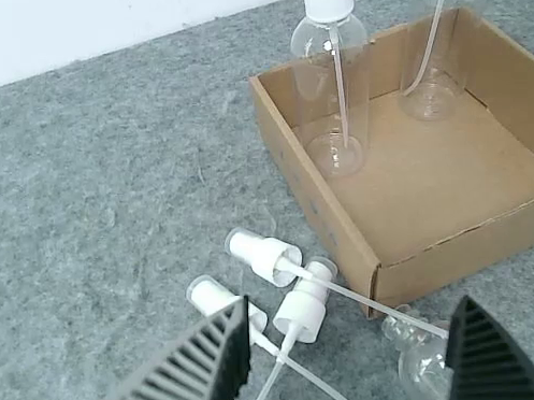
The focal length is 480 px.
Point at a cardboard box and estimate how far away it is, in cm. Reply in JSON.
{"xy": [452, 195], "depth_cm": 29.5}
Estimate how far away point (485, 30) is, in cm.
30.8
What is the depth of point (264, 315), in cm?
25.1
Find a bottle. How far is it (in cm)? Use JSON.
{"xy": [329, 44], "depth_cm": 24.0}
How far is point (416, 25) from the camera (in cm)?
30.0
